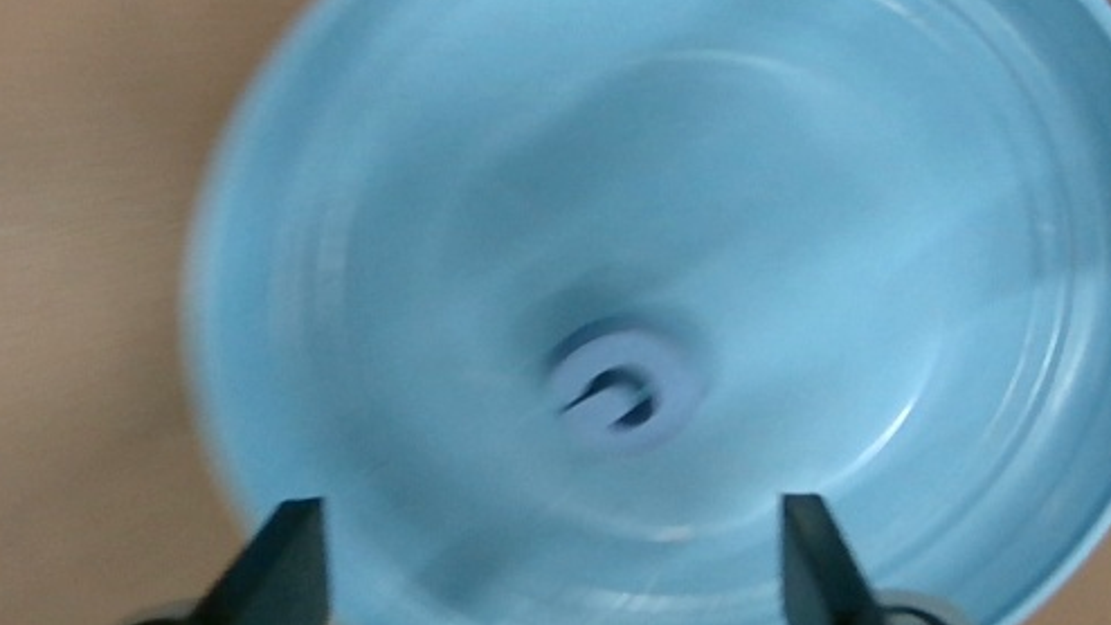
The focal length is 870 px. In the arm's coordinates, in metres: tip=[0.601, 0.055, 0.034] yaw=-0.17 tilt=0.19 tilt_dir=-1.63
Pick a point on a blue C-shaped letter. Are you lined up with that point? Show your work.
Blue C-shaped letter: pixel (630, 396)
Going straight down, the gripper lands at: (557, 427)
Offset right in the picture: about 0.016 m
Offset up in the picture: about 0.010 m
Picture right, in the arm's axes = (cos(yaw), sin(yaw)) = (cos(-0.17), sin(-0.17)) = (0.986, -0.169)
Picture up, in the arm's axes = (-sin(yaw), cos(yaw)) = (0.169, 0.986)
Move = offset right * picture right + offset up * picture up = 0.016 * (0.986, -0.169) + 0.010 * (0.169, 0.986) = (0.017, 0.007) m
New position = tip + move = (0.601, 0.055) + (0.017, 0.007) = (0.618, 0.062) m
Distance to move = sqrt(0.017^2 + 0.007^2) = 0.018 m
Lined up (within 0.02 m)? 0.018 < 0.02, so yes
